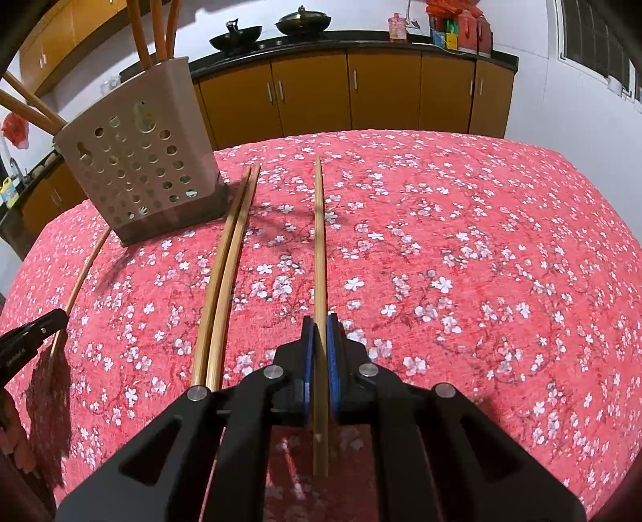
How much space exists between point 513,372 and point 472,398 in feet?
0.10

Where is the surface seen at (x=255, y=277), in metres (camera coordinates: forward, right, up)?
(0.159, -0.043, -0.011)

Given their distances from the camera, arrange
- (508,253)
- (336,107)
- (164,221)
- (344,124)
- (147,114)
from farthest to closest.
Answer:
1. (344,124)
2. (336,107)
3. (164,221)
4. (508,253)
5. (147,114)

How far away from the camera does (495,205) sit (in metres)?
0.19

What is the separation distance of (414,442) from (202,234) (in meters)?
0.20

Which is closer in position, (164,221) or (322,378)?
(322,378)

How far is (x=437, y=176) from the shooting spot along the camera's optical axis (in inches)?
8.80

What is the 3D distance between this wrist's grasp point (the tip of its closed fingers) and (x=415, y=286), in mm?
62

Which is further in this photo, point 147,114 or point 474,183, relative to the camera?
point 474,183

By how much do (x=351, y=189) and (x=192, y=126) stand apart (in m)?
0.15

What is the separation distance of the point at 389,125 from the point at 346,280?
4.628 ft

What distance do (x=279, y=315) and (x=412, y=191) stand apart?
158 mm

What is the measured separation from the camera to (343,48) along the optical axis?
888 mm

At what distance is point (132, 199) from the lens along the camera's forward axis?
0.556ft

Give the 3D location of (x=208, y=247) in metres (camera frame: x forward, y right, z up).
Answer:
(0.184, -0.089, 0.011)

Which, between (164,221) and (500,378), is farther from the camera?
(164,221)

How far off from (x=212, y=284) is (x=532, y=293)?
222mm

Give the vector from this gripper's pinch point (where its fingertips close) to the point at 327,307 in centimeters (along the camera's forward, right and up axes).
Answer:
(1.1, 0.3, 1.0)

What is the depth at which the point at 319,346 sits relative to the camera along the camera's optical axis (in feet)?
0.39

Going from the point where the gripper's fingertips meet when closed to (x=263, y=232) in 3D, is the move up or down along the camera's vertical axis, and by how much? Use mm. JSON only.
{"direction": "up", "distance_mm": 58}

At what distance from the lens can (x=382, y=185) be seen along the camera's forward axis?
216mm

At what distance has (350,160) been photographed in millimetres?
252

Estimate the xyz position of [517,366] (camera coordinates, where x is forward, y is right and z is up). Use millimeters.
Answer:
(98, 112, -60)

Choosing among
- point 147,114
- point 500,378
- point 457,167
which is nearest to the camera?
point 500,378

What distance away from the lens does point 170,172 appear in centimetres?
16.4

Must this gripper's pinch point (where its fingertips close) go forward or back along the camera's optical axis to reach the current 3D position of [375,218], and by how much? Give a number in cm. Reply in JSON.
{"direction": "forward", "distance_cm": 5.7}

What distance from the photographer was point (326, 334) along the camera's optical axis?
0.12m
